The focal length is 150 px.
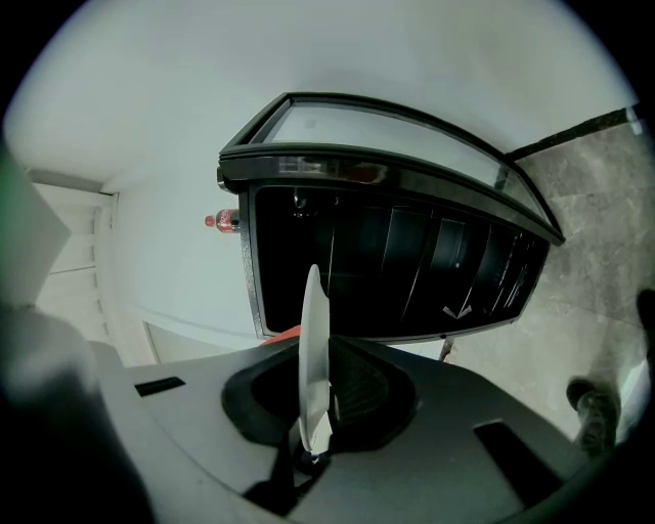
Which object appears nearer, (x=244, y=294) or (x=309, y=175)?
(x=309, y=175)

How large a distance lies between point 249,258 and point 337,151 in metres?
0.224

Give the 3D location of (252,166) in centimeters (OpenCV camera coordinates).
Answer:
(-9.5, -12.0, 17.0)

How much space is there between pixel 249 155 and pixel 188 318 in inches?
38.37

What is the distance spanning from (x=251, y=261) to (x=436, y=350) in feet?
3.572

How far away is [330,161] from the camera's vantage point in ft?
0.545

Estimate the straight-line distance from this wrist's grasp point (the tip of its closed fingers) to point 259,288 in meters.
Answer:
0.219

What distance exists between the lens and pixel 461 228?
52.9 centimetres

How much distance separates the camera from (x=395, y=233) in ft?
1.748

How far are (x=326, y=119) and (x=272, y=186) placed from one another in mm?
221

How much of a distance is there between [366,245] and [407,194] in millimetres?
330

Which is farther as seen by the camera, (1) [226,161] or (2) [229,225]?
(2) [229,225]

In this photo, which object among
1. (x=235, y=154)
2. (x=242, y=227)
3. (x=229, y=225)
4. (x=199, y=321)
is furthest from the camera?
(x=199, y=321)

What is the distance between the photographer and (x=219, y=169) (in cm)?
17.2

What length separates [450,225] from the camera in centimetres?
52.5

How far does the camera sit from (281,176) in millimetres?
185

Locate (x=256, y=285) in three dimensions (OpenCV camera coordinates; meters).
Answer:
(-0.136, 0.050, 0.284)

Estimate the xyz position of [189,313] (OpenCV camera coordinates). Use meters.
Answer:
(-0.754, 0.300, 0.663)

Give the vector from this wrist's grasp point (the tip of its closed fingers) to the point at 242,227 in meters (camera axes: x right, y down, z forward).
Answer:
(-0.139, -0.108, 0.139)

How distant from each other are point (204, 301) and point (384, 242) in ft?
2.870

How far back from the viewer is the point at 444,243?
21.50 inches

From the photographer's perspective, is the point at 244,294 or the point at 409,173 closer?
the point at 409,173

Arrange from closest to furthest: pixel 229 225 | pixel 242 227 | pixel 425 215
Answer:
pixel 242 227 → pixel 229 225 → pixel 425 215

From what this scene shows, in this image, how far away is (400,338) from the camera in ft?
1.106

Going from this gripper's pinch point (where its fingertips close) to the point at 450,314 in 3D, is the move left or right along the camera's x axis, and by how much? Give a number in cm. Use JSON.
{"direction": "right", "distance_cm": 39.7}

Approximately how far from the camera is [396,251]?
0.551 metres

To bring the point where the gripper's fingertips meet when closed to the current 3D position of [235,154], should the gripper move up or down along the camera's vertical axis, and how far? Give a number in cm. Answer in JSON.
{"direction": "up", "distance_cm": 18.6}
